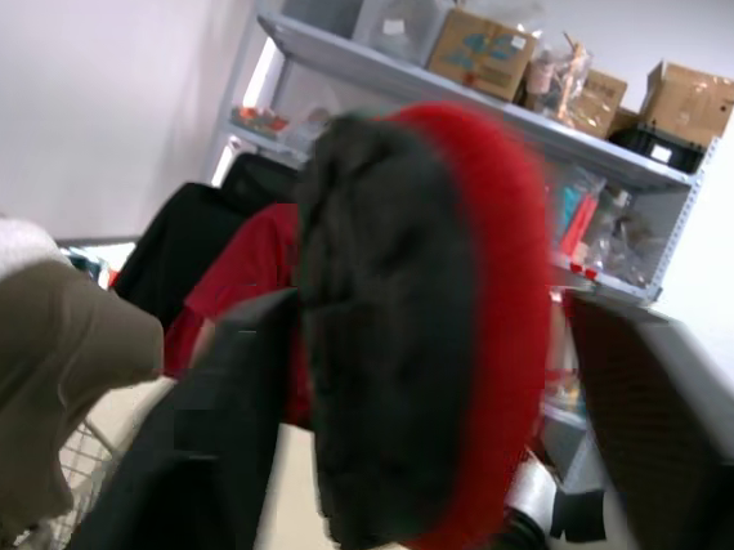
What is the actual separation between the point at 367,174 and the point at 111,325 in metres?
0.18

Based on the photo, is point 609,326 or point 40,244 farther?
point 40,244

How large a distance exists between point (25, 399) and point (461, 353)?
0.664 feet

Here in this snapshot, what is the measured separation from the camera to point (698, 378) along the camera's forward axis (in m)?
0.07

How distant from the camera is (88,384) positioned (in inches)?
8.34

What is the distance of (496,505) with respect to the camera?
0.07 meters

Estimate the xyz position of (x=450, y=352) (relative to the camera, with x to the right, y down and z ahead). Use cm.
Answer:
(1.1, 1.1, 7.0)

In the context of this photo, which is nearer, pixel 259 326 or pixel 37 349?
pixel 259 326

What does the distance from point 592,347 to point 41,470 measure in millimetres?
220

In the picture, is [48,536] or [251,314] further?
[48,536]

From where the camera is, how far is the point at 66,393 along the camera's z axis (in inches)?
8.25

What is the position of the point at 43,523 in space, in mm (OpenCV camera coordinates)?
(-142, 109, 225)

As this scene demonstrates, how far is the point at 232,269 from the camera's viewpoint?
3.016 ft

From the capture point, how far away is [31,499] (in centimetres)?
20.8

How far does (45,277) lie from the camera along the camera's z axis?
8.85 inches

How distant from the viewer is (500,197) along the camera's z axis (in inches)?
2.78

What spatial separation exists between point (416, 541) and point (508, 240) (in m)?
0.05

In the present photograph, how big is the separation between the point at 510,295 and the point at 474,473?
27 millimetres

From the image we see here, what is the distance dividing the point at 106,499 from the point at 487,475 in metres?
0.05

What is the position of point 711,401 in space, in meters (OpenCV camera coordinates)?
(0.044, 0.016, 0.063)

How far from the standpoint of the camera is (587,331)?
9.0cm
